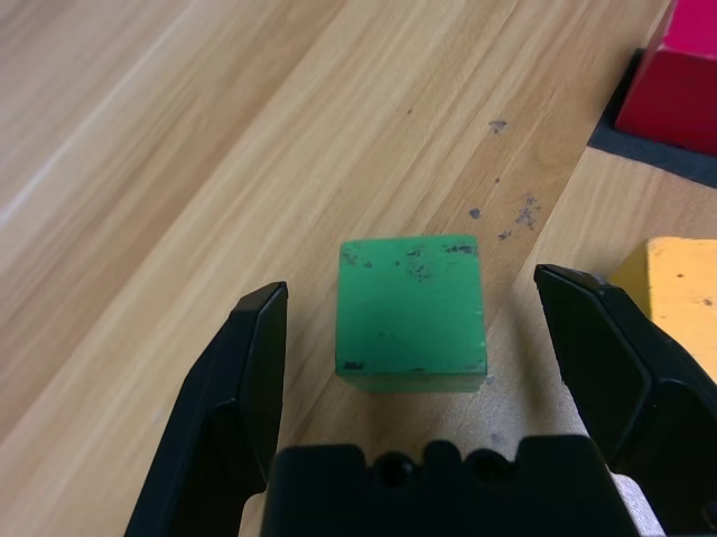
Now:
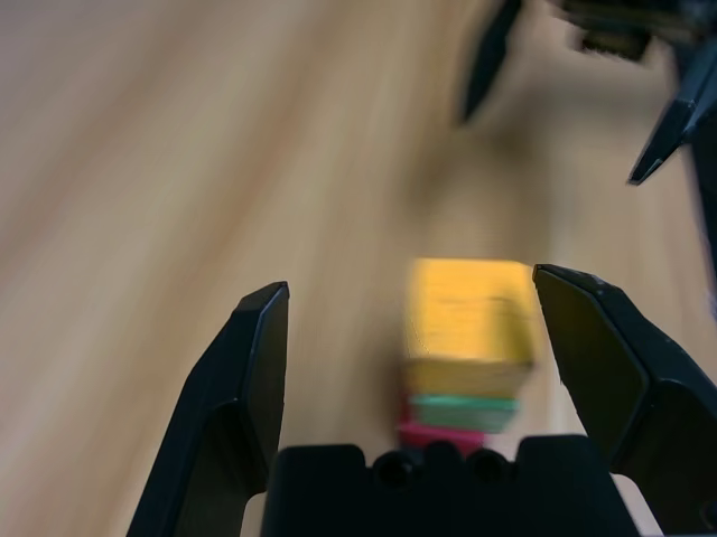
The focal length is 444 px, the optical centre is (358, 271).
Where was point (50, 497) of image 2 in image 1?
[178, 122]
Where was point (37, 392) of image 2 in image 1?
[173, 27]
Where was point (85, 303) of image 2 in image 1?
out of view
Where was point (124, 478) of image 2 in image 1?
[255, 118]
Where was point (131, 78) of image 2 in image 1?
out of view
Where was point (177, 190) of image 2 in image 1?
out of view
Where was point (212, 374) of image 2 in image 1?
on the gripper
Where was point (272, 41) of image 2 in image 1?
out of view
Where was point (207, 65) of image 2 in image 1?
out of view
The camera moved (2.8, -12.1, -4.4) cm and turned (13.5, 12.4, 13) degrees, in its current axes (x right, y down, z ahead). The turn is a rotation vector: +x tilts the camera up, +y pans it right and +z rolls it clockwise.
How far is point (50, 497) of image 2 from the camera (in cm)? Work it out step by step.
Match in image 1: (178, 122)
Lens distortion: small
Without the rotation = (178, 122) rotated by (-13.5, -12.4, -13) degrees = (44, 278)
Parallax in y = 278 - 497 = -219 px
Pixels from centre = 278 - 271 = 7 px
Depth = (focal length * move down - pixels from centre * move ahead) / parallax = (444 * (-12.1) - 7 * (-4.4)) / (-219) = (-5372.4 - (-30.8)) / (-219) = -5341.6 / (-219) = 24.4 cm
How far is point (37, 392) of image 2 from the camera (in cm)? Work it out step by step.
Match in image 1: (173, 27)
Lens distortion: small
Without the rotation = (173, 27) rotated by (-13.5, -12.4, -13) degrees = (28, 186)
Parallax in y = 186 - 392 = -206 px
Pixels from centre = 186 - 271 = -85 px
Depth = (focal length * move down - pixels from centre * move ahead) / parallax = (444 * (-12.1) - (-85) * (-4.4)) / (-206) = (-5372.4 - 374) / (-206) = -5746.4 / (-206) = 27.9 cm
